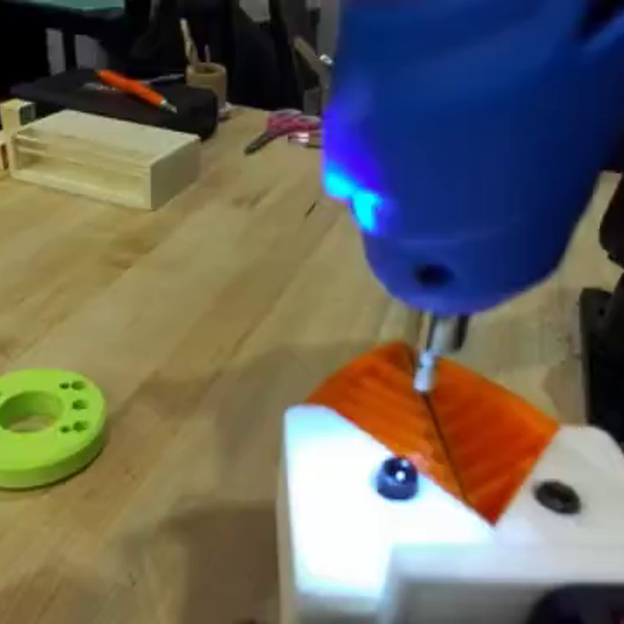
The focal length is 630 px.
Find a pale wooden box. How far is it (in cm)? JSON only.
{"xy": [108, 158], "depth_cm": 67.2}
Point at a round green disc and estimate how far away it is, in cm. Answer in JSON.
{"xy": [26, 423], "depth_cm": 38.8}
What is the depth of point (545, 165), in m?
0.088
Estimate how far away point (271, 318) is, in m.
0.513
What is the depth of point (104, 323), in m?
0.490
